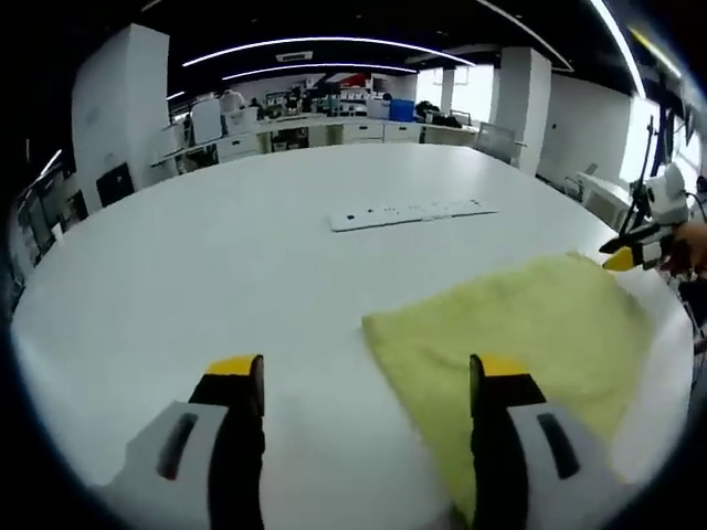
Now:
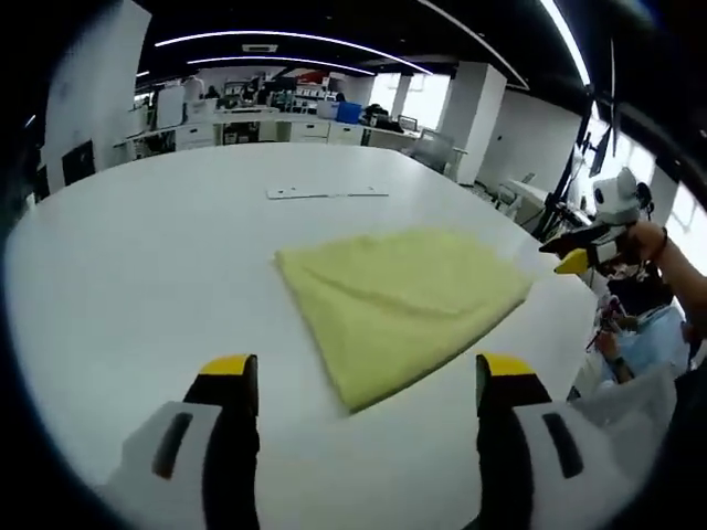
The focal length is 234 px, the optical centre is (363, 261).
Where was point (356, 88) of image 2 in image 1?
[401, 87]
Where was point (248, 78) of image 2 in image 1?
[288, 88]
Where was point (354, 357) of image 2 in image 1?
out of view
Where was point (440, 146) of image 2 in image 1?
[500, 139]
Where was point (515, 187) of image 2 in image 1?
[581, 179]
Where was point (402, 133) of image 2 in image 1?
[460, 128]
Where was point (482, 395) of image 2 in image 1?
on the gripper
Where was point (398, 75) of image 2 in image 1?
[440, 70]
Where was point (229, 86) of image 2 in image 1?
[270, 97]
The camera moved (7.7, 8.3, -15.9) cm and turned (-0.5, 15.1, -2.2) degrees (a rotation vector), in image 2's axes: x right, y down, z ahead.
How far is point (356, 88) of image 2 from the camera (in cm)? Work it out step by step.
In image 1: (401, 87)
Lens distortion: too large to triangulate
Depth ≈ 551.7 cm
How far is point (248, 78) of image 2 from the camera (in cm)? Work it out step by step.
In image 1: (288, 88)
Lens distortion: too large to triangulate
Depth ≈ 383.8 cm
